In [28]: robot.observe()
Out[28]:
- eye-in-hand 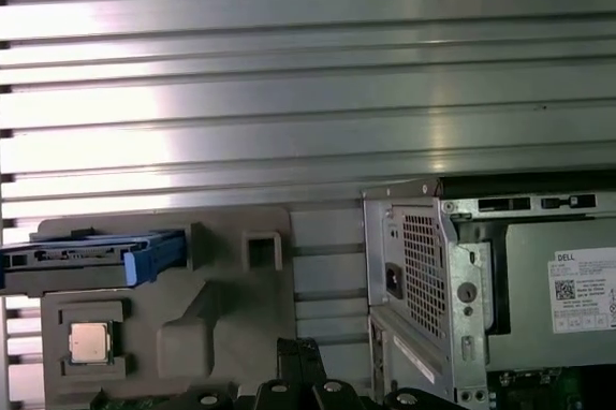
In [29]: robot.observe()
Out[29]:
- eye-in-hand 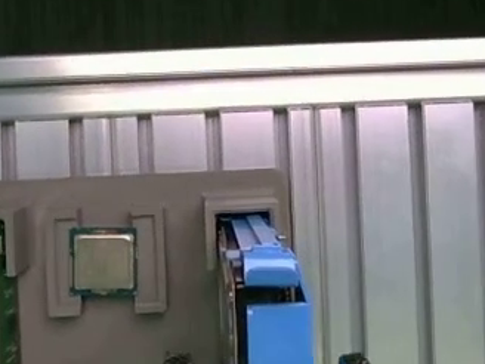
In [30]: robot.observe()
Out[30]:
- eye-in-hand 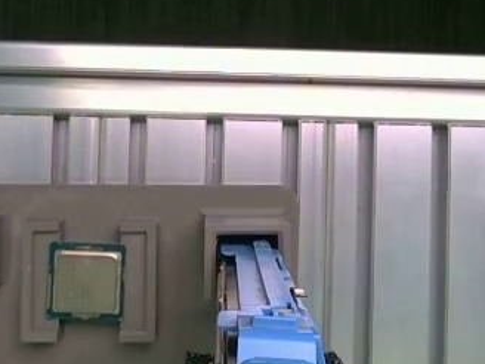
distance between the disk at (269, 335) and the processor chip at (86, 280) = 16.7 cm
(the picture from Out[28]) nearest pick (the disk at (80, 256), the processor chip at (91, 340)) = The disk
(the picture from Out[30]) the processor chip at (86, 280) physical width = 3.5 cm
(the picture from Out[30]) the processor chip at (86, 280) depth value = 27.9 cm
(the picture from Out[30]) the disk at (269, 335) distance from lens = 13.4 cm
